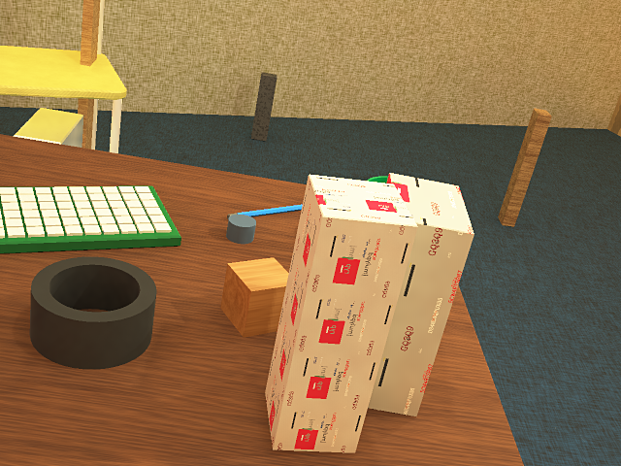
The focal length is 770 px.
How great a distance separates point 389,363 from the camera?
642 mm

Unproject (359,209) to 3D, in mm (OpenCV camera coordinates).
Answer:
(34, -16, 526)

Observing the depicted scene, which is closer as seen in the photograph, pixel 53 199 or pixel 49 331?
pixel 49 331

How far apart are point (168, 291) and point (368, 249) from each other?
30.9 cm

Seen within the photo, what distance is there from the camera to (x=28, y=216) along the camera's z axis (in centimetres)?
81.5

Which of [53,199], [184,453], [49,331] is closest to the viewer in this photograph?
[184,453]

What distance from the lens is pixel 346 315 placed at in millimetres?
546

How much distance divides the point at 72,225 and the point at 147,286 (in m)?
0.18

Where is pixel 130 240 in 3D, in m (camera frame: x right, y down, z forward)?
(-0.192, 0.008, 0.823)

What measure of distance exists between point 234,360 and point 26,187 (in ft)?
1.16

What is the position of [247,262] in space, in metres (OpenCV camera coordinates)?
(-0.061, 0.029, 0.746)

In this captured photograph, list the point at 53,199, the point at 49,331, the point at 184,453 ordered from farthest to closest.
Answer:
1. the point at 53,199
2. the point at 49,331
3. the point at 184,453

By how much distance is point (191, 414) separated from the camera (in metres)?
0.62

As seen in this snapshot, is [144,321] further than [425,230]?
Yes

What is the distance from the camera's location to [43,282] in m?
0.66

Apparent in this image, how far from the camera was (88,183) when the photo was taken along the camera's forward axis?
952 millimetres

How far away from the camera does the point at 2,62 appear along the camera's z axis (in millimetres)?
2418

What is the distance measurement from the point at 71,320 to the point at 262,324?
0.602 feet

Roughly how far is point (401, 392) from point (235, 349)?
157mm

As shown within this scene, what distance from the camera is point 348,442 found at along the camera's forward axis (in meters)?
0.60

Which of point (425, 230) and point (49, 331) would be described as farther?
point (49, 331)

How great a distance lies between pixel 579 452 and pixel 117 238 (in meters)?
1.56

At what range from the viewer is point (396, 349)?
63.5 cm
